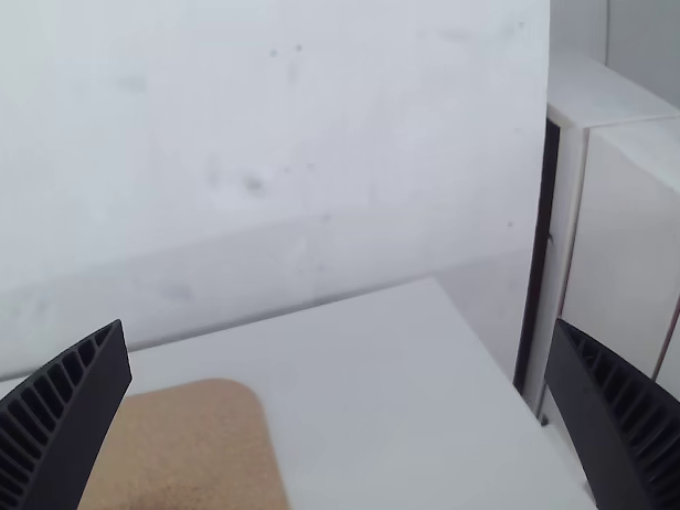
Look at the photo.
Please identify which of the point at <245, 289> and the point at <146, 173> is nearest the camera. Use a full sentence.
Of the point at <245, 289> and the point at <146, 173>, the one in front from the camera's view is the point at <146, 173>.

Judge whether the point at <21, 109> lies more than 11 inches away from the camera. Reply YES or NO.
YES

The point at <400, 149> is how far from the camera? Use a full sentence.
The camera is separated from the point at <400, 149> by 29.4 inches.

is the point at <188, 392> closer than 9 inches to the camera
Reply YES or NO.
NO

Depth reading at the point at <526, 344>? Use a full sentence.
The depth of the point at <526, 344> is 41.7 inches.

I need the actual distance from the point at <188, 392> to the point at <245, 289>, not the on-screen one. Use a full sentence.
The segment joining the point at <188, 392> and the point at <245, 289> has a length of 13.7 inches.

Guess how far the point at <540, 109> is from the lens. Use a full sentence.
From the lens, the point at <540, 109> is about 30.8 inches away.

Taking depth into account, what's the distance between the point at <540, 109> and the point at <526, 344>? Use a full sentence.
The vector from the point at <540, 109> to the point at <526, 344> has a length of 18.3 inches.

